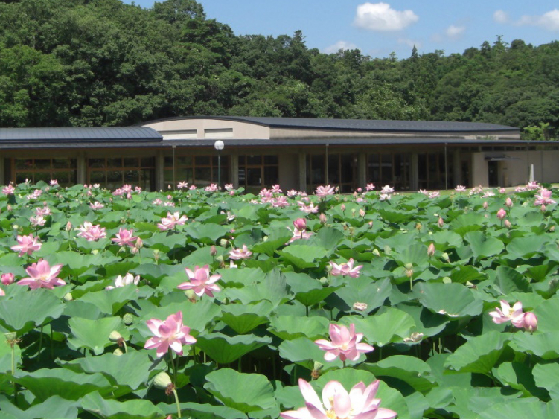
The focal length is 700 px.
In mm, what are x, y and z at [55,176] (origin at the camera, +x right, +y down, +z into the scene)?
(-9302, -1387, 28736)

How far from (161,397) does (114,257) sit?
6.54ft

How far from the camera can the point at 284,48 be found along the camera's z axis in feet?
203

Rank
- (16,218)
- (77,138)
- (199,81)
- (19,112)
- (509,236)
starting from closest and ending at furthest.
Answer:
(509,236) → (16,218) → (77,138) → (19,112) → (199,81)

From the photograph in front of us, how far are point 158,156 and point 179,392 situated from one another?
2909 cm

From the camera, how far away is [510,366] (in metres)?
2.20

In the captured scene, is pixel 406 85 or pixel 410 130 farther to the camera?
pixel 406 85

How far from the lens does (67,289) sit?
3027 millimetres

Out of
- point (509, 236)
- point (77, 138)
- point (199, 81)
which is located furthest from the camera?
point (199, 81)

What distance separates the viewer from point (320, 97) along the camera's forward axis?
5892 centimetres

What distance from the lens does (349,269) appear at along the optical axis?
11.1 feet

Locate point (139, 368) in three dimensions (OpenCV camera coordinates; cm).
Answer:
(-40, 46, 203)

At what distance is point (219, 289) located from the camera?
290cm

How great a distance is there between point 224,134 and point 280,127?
9.65 feet

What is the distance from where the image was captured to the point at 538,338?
2244mm

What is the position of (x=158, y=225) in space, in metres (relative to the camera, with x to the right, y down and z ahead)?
(-0.93, 0.13, 5.40)

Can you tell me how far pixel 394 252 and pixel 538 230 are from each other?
4.84ft

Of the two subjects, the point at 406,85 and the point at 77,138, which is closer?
the point at 77,138

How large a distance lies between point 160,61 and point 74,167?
2060cm

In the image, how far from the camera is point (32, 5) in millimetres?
44829

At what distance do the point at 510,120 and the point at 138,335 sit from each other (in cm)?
7179

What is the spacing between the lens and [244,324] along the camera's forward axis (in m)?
2.55
